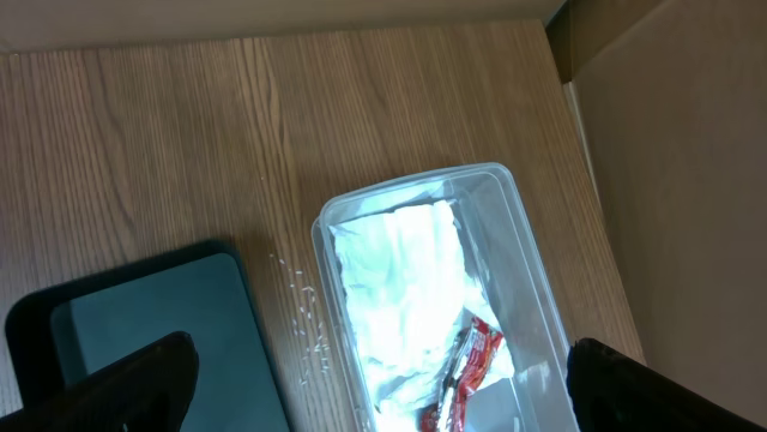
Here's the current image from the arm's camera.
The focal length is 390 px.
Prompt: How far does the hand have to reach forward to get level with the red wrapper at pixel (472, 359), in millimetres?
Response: 203

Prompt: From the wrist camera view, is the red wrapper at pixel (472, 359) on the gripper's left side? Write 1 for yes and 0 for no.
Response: 0

